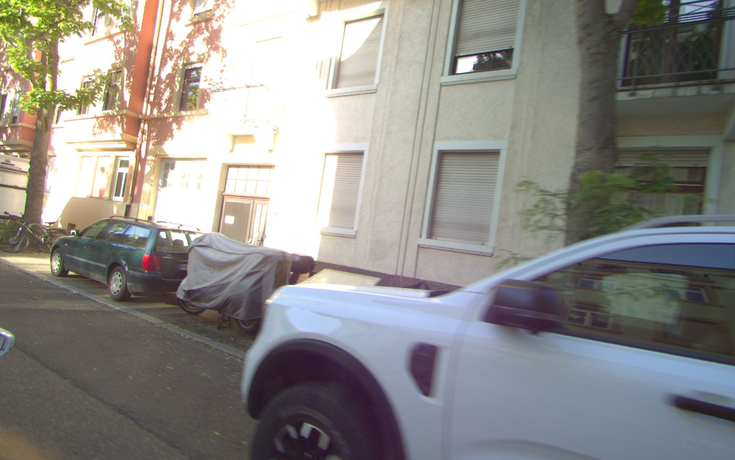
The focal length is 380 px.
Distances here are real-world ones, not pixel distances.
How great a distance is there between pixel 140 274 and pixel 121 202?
32.9 ft

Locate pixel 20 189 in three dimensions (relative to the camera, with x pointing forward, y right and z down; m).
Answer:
(12.50, -11.54, -1.61)

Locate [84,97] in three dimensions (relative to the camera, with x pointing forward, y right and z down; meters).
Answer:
(11.88, -8.97, -4.30)

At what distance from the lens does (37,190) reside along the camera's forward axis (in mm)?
11290

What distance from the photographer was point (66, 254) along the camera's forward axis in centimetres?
809

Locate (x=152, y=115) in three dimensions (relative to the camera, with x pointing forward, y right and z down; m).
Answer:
(13.62, -7.83, -4.30)

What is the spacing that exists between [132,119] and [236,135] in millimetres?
5484

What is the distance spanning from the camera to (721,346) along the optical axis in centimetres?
206

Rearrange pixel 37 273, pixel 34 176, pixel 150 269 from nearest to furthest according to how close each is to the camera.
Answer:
pixel 150 269
pixel 37 273
pixel 34 176

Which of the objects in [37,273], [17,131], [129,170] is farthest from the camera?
[17,131]

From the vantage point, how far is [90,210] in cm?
1545

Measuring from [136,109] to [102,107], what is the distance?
82.1 inches

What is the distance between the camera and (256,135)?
10.1m

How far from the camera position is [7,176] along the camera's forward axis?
12.3 metres

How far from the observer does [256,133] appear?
10133 millimetres

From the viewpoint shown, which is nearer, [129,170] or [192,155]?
[192,155]

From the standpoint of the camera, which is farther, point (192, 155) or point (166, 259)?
point (192, 155)

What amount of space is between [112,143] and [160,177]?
2568 millimetres

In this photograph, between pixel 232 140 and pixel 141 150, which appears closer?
pixel 232 140

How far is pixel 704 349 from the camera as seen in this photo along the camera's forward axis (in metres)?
2.28

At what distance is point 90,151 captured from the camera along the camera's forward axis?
15977 millimetres

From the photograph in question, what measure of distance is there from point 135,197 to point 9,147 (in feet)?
40.8

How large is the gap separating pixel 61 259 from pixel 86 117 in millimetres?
9667
